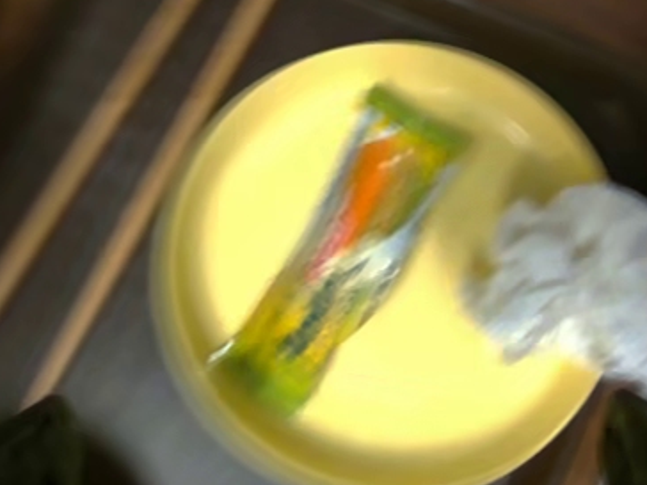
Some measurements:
The picture puts pixel (288, 185) at a depth of 257 mm.
The picture puts pixel (96, 98) at a depth of 276 mm.
The picture puts pixel (180, 384) at a depth of 255 mm.
The picture puts pixel (415, 384) at a depth of 242 mm.
